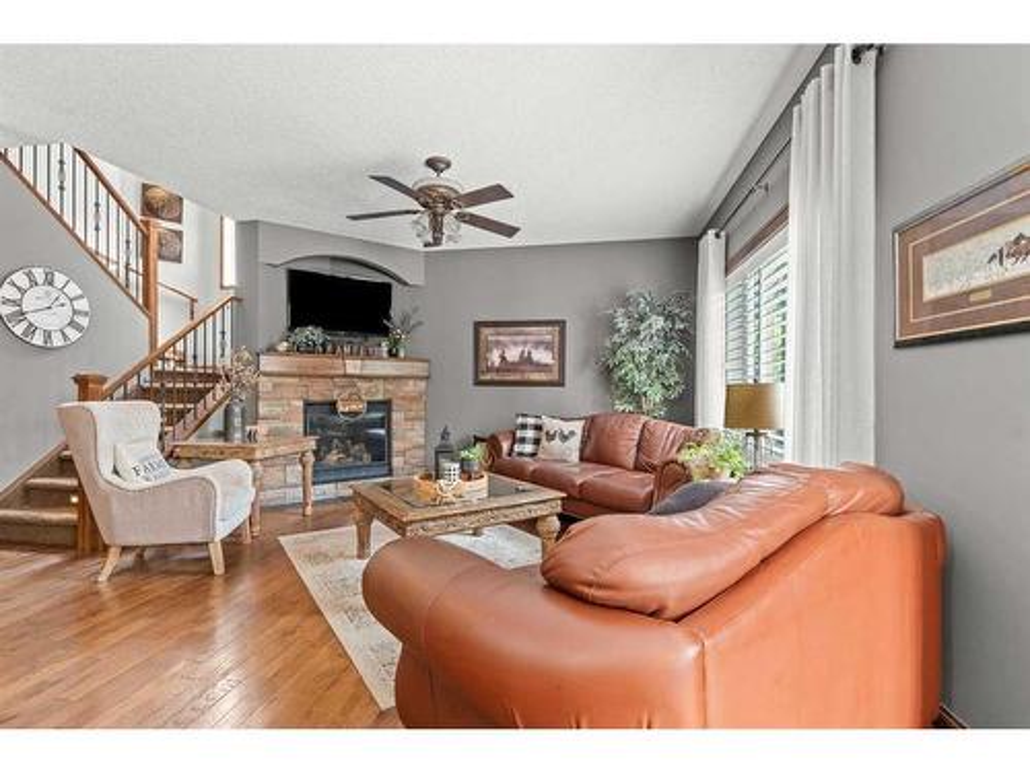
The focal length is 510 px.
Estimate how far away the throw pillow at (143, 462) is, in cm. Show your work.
Endpoints: (114, 468), (173, 468)
Actual size ~ 35.8 cm
Size in pixels = 173 - 114 = 59 px
Depth = focal length * actual size / size in pixels = 510 * 35.8 / 59 = 309.5 cm
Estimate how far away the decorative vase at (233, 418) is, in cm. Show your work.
Endpoints: (235, 398), (235, 442)
Actual size ~ 39.0 cm
Size in pixels = 442 - 398 = 44 px
Depth = focal length * actual size / size in pixels = 510 * 39.0 / 44 = 452.0 cm
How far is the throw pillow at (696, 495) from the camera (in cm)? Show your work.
Endpoints: (649, 511), (734, 482)
Actual size ~ 30.7 cm
Size in pixels = sqrt((734 - 649)**2 + (511 - 482)**2) = 90 px
Depth = focal length * actual size / size in pixels = 510 * 30.7 / 90 = 174.0 cm
